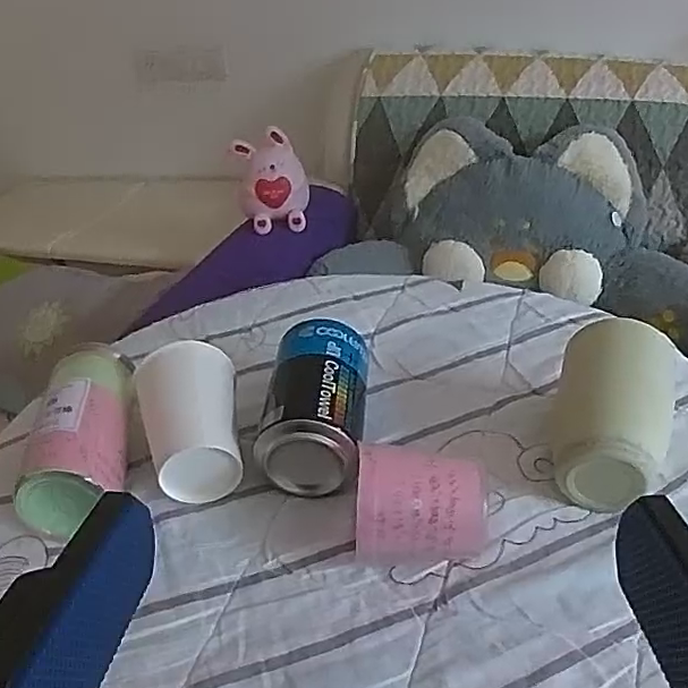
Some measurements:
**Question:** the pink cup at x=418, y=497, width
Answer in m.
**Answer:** ~0.066 m.

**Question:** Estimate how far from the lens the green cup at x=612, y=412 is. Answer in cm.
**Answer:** ~37.3 cm.

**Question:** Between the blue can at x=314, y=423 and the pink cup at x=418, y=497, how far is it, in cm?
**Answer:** ~8.0 cm.

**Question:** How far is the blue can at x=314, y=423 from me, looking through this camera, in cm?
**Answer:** ~38.9 cm.

